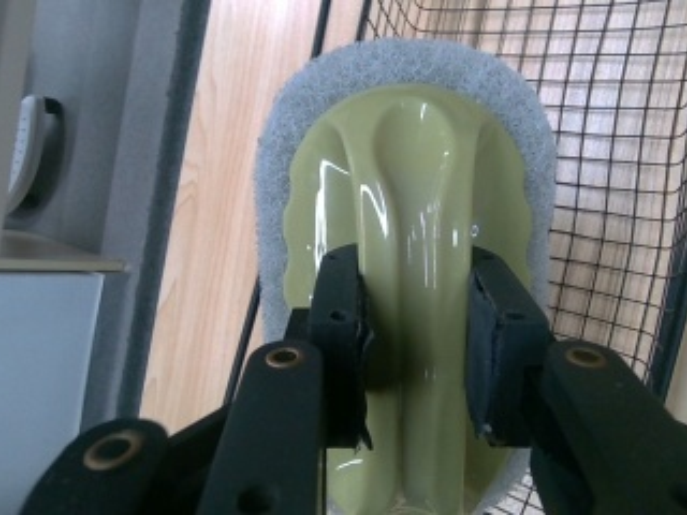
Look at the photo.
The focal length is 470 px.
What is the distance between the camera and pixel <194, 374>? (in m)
0.366 m
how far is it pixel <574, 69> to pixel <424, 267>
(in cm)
20.6 cm
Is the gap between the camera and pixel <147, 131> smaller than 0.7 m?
no
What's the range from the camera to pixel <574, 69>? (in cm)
23.7 cm
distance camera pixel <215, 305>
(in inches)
14.1 in
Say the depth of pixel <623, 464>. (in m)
0.050 m
